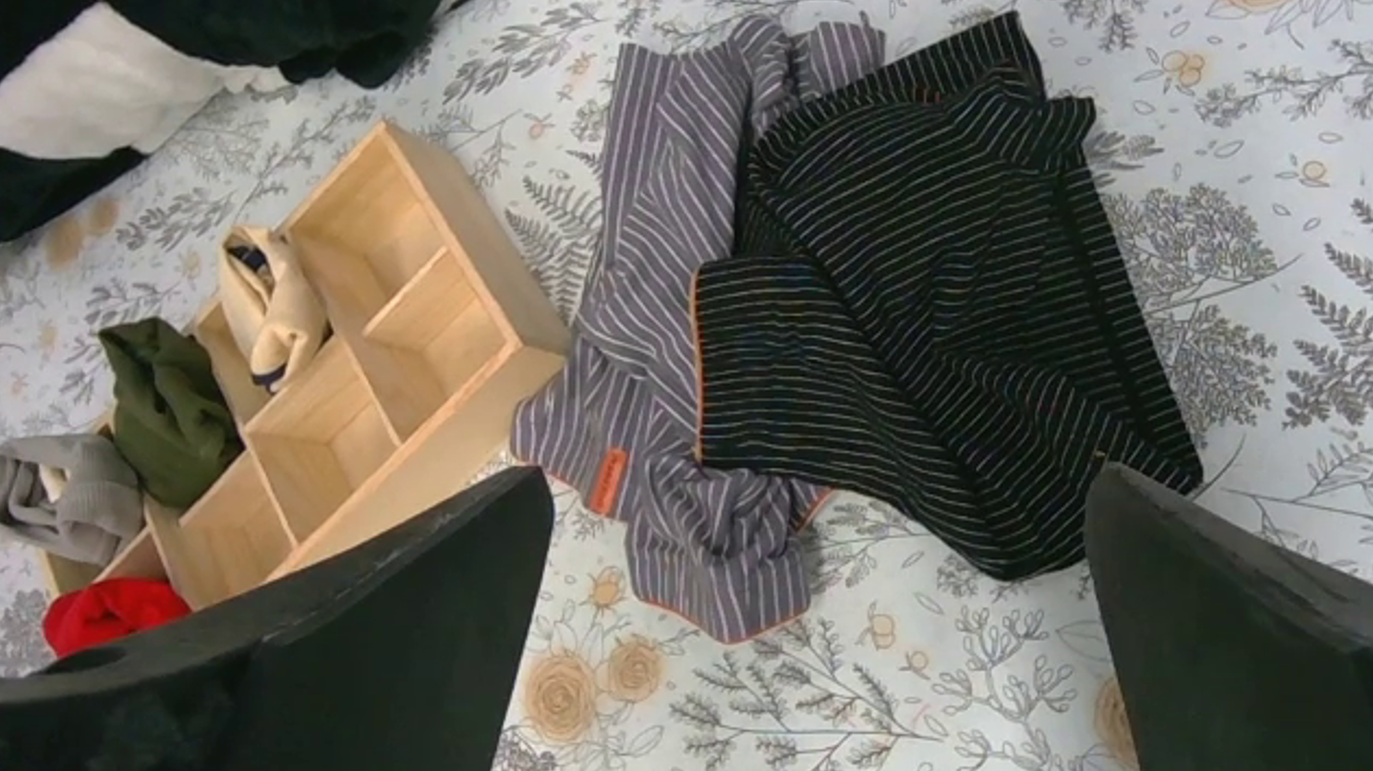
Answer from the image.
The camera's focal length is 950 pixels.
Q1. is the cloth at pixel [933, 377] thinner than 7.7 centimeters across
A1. No.

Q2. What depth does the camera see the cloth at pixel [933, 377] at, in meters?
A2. Looks like 0.371 meters.

